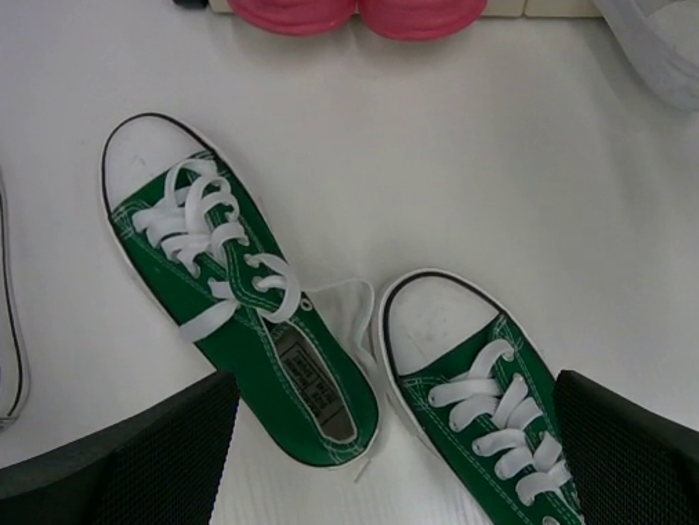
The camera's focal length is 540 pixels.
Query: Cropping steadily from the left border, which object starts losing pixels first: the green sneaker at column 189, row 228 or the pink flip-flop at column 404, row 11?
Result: the green sneaker
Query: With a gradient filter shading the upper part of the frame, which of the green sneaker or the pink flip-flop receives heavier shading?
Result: the pink flip-flop
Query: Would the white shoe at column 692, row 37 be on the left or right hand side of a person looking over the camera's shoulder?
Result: right
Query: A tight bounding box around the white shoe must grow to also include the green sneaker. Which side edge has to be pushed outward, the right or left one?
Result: left
